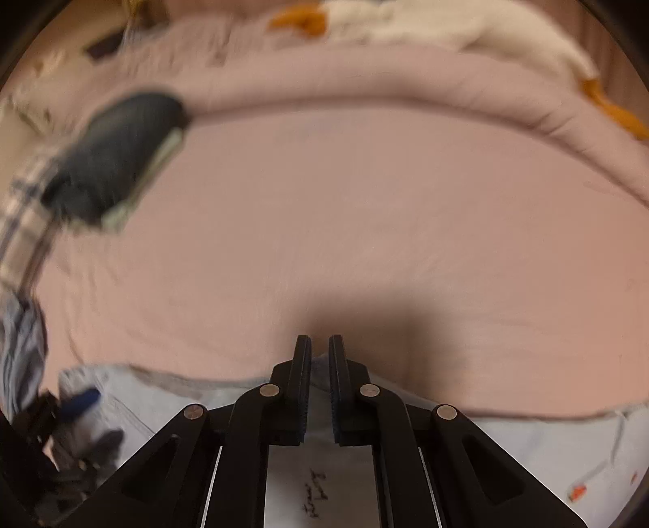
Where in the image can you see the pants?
[527,454]

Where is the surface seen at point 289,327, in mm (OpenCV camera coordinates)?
(-20, 29, 144)

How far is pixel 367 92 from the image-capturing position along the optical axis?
0.230 meters

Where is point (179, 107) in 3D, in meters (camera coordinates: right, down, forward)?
(-0.202, -0.239, 0.247)

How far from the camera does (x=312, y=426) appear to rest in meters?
0.112

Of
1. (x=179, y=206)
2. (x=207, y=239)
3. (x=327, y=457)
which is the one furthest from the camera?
(x=179, y=206)

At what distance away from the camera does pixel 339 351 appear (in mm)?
103

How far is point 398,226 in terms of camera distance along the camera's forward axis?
166 mm

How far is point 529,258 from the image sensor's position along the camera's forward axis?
136 mm

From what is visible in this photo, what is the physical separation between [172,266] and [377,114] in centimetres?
26.5

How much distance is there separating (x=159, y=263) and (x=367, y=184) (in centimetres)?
19.1

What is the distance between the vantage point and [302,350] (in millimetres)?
106

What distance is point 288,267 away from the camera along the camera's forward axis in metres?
0.164

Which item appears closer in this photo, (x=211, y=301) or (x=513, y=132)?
(x=211, y=301)

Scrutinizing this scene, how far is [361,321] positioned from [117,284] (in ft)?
0.760

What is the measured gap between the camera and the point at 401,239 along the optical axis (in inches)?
6.32

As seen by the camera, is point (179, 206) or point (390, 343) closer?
point (390, 343)

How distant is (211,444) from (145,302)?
16.3 cm
